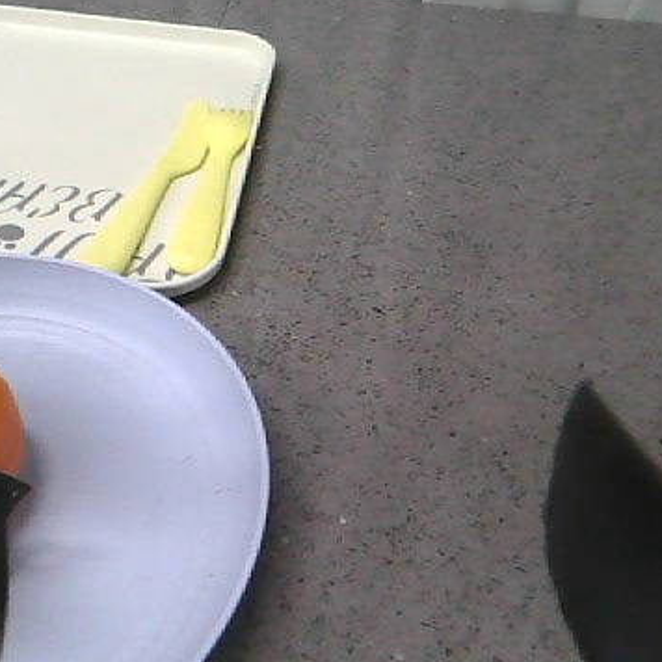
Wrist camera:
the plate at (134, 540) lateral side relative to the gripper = left
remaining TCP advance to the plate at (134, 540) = 6.3 in
